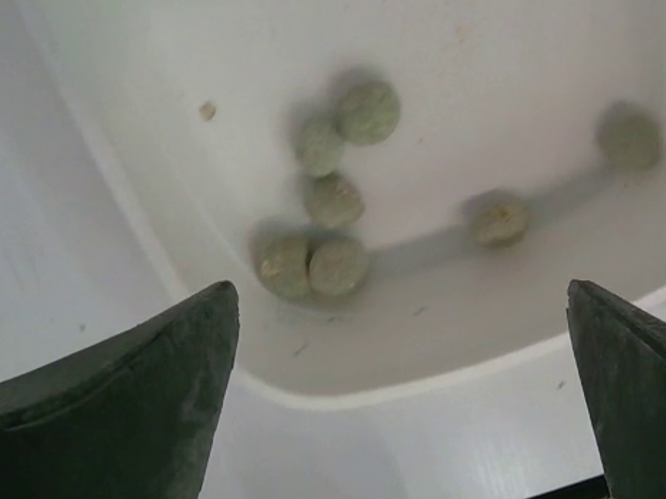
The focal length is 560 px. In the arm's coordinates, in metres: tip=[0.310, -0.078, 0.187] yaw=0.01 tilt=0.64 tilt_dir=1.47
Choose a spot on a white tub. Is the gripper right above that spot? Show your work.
White tub: at (518, 7)
Where the gripper would land: (380, 184)
Error right in the picture ~ 0.075 m
Error up in the picture ~ 0.094 m
Picture right, in the arm's axes = (cos(yaw), sin(yaw)) = (cos(0.01), sin(0.01)) = (1.000, 0.010)
Picture up, in the arm's axes = (-sin(yaw), cos(yaw)) = (-0.010, 1.000)
Move = error right * picture right + error up * picture up = 0.075 * (1.000, 0.010) + 0.094 * (-0.010, 1.000) = (0.074, 0.095) m
Goal = tip + move = (0.310, -0.078) + (0.074, 0.095) = (0.384, 0.017) m
Length of the move = sqrt(0.074**2 + 0.095**2) = 0.120 m
Lined up (within 0.02 m)? 0.120 >= 0.02, so no
